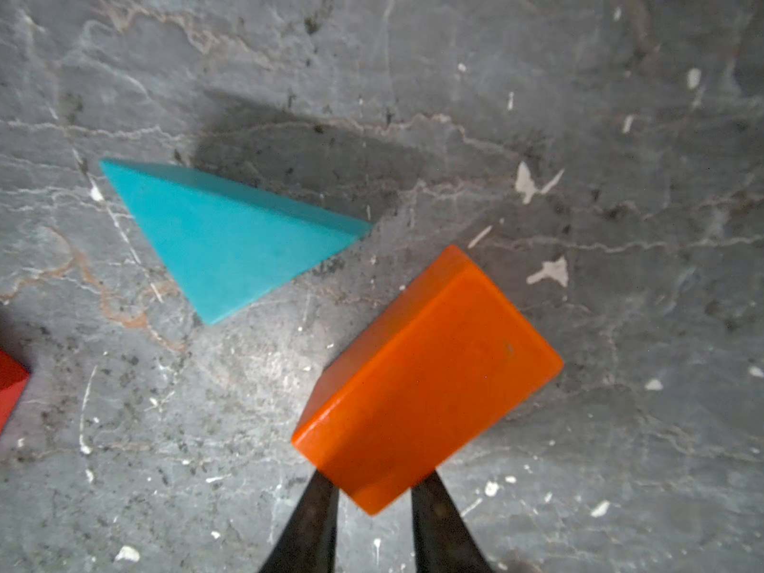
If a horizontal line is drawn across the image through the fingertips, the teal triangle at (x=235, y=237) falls above it.
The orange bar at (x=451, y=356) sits 0.05 m from the gripper's fingertips.
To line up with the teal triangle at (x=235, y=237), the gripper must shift left.
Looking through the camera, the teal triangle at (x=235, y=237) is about 0.07 m away.
